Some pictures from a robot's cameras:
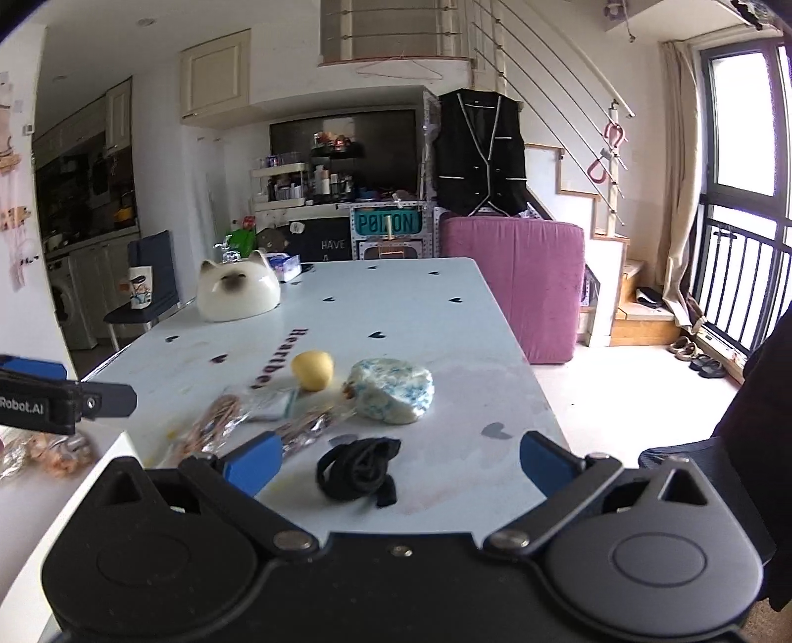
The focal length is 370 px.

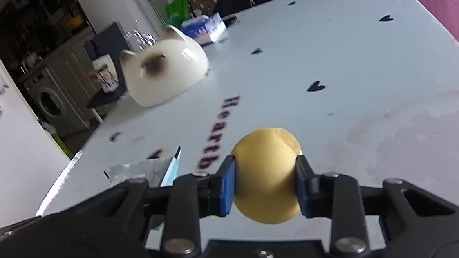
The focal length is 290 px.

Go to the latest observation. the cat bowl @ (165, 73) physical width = 10.6cm
